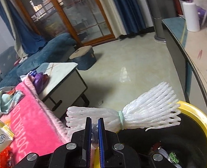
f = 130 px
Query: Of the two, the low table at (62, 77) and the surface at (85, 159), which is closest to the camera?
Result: surface at (85, 159)
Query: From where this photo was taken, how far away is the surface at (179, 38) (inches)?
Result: 24.4
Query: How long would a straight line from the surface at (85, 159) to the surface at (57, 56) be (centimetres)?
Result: 197.9
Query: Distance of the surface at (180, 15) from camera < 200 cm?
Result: Yep.
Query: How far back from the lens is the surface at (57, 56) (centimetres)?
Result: 184.9
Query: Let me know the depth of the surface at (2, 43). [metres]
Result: 2.476
